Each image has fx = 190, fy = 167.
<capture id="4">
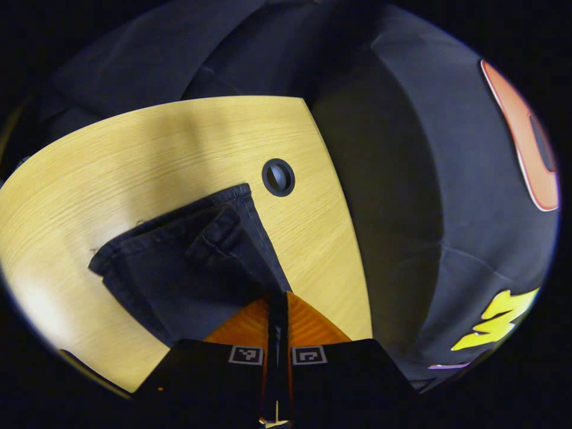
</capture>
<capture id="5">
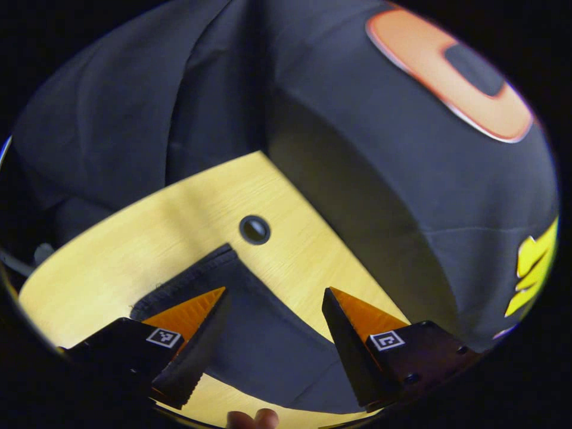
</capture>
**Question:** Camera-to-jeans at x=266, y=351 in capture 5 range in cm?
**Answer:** 24.8

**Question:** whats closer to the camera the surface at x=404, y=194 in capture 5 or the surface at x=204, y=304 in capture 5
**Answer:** surface at x=204, y=304 in capture 5

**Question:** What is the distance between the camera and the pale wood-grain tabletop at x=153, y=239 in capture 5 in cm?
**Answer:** 26.1

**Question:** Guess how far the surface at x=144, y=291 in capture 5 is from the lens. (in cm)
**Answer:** 21.0

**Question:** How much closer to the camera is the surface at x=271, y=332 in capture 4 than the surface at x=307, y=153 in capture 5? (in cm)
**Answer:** 23.7

